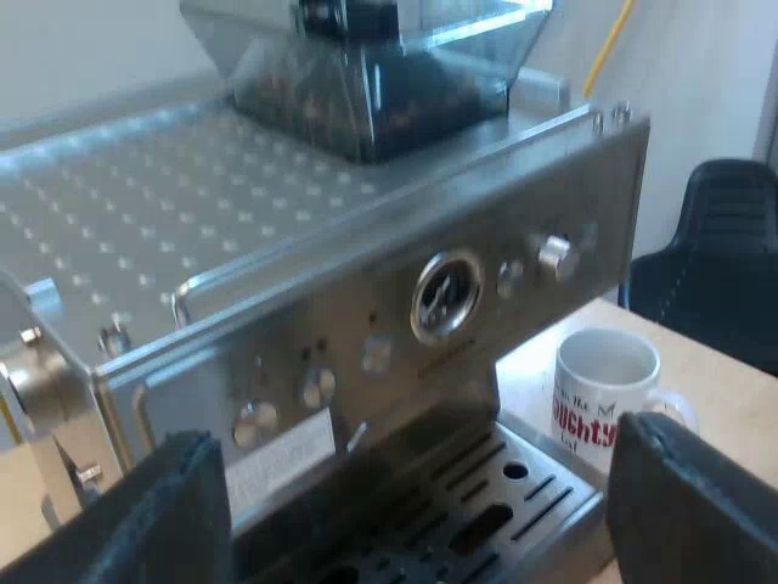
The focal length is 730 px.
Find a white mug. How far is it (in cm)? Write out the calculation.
Location: (605, 396)
Endpoints: (551, 422), (660, 365)
Size in pixels = sqrt((660 - 551)**2 + (422 - 365)**2) = 123 px
Real size ~ 10.1 cm
Depth = focal length * real size / size in pixels = 730 * 10.1 / 123 = 59.9 cm
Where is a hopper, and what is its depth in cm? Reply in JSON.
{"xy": [365, 73], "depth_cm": 33.7}
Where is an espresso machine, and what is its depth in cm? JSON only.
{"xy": [365, 304], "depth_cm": 29.9}
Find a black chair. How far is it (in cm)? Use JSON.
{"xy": [729, 256], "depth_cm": 121.5}
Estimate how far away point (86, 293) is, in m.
0.273
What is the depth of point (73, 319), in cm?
26.0
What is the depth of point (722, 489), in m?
0.089
